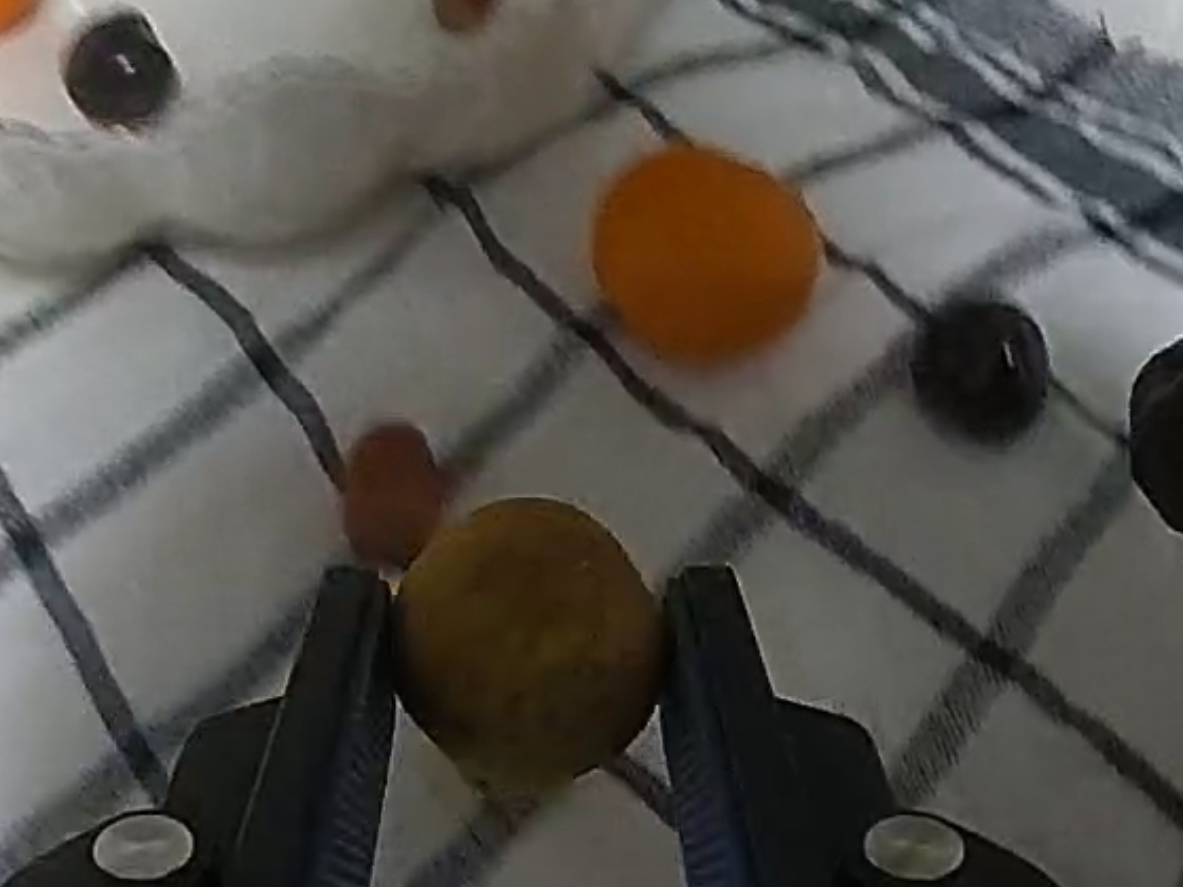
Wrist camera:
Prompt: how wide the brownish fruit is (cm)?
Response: 2.4

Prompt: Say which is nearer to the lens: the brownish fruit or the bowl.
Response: brownish fruit

